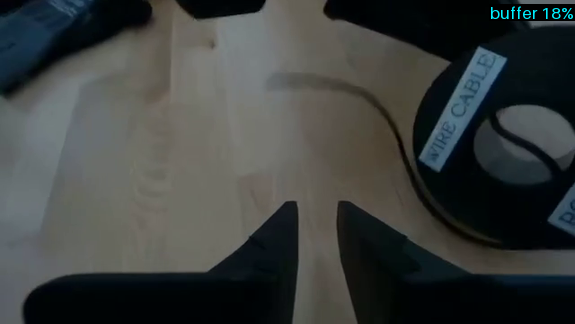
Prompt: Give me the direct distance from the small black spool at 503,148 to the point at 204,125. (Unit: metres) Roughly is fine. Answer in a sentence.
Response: As the crow flies, the small black spool at 503,148 to the point at 204,125 is 0.17 m.

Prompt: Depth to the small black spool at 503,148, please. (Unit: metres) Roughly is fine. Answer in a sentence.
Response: The small black spool at 503,148 has a depth from the camera of 0.13 m.

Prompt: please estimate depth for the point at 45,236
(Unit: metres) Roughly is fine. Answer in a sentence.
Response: The point at 45,236 has a depth from the camera of 0.18 m.

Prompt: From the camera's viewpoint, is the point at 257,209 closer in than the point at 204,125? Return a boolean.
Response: true

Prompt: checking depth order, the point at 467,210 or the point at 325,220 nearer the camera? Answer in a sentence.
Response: Out of the point at 467,210 and the point at 325,220, closest to the camera is the point at 467,210.

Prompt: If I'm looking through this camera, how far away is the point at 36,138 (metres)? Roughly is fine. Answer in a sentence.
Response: The point at 36,138 lies at roughly 0.23 m from the camera.

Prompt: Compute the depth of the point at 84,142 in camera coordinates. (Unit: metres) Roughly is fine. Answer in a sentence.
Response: By my estimate, the point at 84,142 is 0.21 m from the camera.

